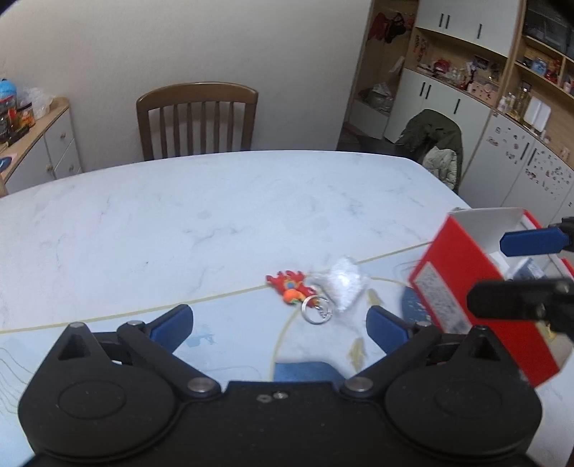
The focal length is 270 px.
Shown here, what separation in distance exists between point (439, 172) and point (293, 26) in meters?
1.022

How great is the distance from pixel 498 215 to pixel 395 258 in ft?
0.613

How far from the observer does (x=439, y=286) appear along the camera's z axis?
26.6 cm

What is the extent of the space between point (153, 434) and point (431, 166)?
149.6cm

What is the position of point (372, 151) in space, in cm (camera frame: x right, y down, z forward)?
(52.4, -54.4, 142.2)

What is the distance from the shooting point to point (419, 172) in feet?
1.868

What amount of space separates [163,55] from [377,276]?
40.06 inches

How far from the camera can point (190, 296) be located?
0.256 metres

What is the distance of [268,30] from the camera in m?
0.814

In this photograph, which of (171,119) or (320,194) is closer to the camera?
(320,194)

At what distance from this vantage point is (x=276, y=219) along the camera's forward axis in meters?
0.359

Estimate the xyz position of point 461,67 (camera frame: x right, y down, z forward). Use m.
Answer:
(1.628, -1.616, 1.612)

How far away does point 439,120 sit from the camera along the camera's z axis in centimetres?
123.6

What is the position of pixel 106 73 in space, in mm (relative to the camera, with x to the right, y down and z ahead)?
(-647, -633, 672)

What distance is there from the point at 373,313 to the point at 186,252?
0.759ft

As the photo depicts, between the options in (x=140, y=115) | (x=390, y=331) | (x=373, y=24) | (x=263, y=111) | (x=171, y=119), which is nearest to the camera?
(x=390, y=331)

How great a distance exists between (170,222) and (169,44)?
850 mm

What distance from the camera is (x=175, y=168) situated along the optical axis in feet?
1.366

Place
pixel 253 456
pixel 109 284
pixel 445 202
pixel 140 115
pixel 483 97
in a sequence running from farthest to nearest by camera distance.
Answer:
pixel 483 97 → pixel 140 115 → pixel 445 202 → pixel 109 284 → pixel 253 456

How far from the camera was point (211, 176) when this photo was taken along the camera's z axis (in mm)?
410

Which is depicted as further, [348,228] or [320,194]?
[320,194]

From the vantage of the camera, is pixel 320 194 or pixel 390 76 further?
pixel 390 76

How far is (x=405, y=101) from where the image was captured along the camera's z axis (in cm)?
204.2
